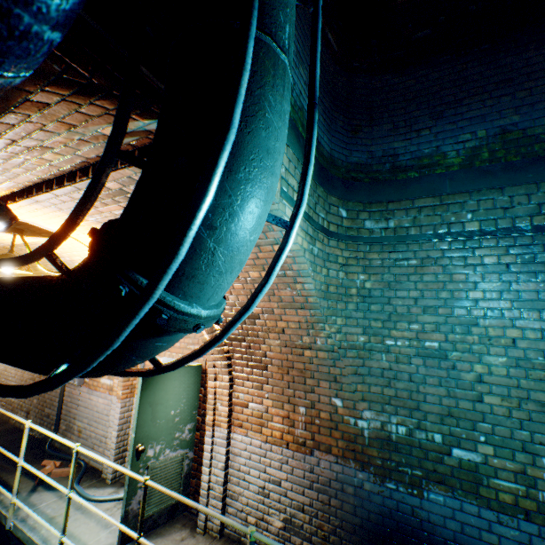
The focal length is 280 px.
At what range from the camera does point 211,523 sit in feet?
12.6

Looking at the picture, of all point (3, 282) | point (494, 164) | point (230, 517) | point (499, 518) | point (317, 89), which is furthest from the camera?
point (230, 517)

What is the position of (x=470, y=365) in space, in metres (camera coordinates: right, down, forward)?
(2.02, 0.95, 2.94)

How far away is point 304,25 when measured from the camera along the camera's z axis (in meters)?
2.95

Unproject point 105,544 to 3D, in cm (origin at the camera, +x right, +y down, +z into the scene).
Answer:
(-210, 340, 354)

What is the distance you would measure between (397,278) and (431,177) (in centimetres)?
126

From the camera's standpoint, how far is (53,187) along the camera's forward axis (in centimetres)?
211

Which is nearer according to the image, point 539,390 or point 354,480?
point 539,390

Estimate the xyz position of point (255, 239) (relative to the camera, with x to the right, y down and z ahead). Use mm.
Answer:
(-65, -122, 1033)

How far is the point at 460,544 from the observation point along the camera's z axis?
2748 millimetres

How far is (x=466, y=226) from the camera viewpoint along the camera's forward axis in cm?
317

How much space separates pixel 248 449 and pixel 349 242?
3.09 m

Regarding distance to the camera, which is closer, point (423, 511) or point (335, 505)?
point (423, 511)

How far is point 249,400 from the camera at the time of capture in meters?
3.96

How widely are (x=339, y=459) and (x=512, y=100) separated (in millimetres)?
4493

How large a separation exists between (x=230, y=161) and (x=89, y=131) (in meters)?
1.11

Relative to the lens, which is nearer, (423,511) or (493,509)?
(493,509)

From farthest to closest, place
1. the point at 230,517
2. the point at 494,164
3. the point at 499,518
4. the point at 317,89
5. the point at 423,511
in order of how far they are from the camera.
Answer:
the point at 230,517
the point at 494,164
the point at 423,511
the point at 499,518
the point at 317,89

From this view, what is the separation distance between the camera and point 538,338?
2.75 m

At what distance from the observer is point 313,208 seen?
314 centimetres

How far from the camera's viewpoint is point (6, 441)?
19.5 ft

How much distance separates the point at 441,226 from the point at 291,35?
9.54ft

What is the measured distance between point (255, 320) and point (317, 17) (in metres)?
3.08
